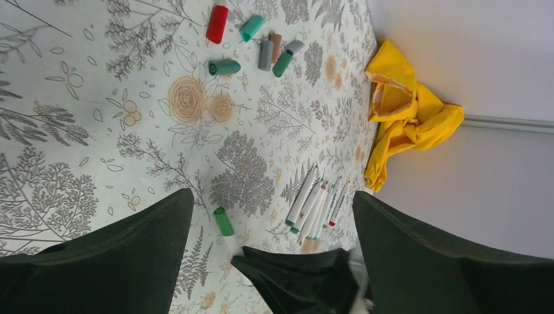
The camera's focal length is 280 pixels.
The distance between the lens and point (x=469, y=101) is 77.7cm.
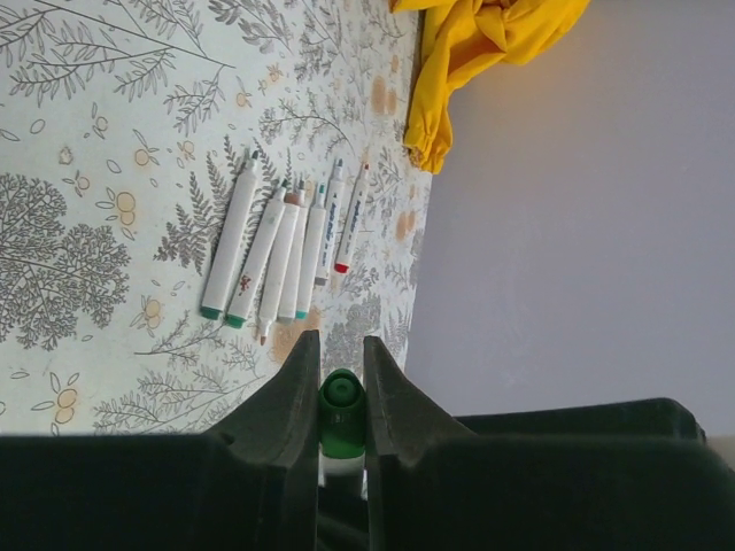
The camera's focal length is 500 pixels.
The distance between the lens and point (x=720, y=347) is 65.0cm.
